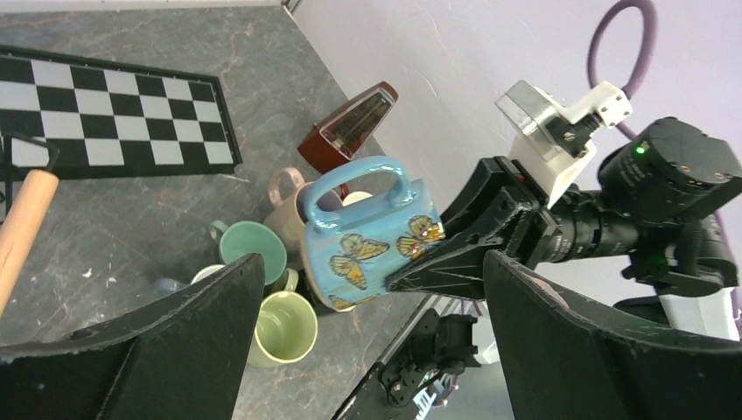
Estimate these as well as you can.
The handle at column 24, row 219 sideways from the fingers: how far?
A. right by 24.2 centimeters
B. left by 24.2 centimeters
B

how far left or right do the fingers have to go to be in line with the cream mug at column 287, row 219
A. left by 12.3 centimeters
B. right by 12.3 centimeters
A

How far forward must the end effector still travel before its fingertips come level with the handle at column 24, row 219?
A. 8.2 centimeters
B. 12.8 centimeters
A

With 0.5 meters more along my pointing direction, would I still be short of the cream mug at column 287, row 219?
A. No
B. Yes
A

